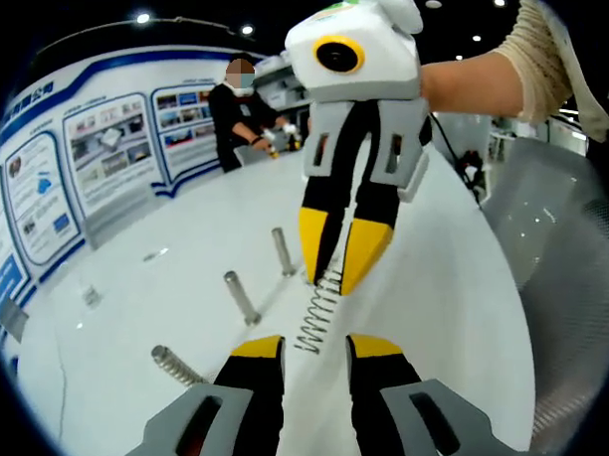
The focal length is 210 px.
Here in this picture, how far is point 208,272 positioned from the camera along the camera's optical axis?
276mm

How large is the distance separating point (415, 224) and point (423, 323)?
6.98 inches

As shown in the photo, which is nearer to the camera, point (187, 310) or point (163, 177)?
point (187, 310)

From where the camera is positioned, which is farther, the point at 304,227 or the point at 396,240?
the point at 396,240

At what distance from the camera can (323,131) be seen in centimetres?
13.5

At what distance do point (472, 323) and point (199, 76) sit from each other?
9.916 feet

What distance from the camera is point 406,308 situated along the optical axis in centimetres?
16.2

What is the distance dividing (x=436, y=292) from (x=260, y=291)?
7.27 inches

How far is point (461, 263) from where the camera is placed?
188 millimetres

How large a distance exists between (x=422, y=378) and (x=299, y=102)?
2.73 m

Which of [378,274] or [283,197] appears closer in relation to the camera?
[378,274]

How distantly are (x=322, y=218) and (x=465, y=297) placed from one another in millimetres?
159

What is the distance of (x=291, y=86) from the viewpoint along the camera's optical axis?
3.28m

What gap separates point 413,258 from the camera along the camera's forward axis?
0.22 metres

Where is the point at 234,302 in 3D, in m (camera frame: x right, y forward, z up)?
(-0.078, 0.213, -0.081)

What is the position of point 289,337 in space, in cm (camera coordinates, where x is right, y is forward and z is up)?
(-1.4, 16.3, -9.3)

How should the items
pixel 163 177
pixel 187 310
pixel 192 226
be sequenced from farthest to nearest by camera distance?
pixel 163 177, pixel 192 226, pixel 187 310

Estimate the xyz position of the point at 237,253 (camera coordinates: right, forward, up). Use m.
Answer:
(-0.102, 0.308, -0.039)

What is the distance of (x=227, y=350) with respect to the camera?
0.516ft

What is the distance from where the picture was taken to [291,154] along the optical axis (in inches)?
53.82

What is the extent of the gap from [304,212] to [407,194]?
0.06m

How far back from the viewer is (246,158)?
1.36m

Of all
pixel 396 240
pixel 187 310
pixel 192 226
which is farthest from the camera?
pixel 192 226
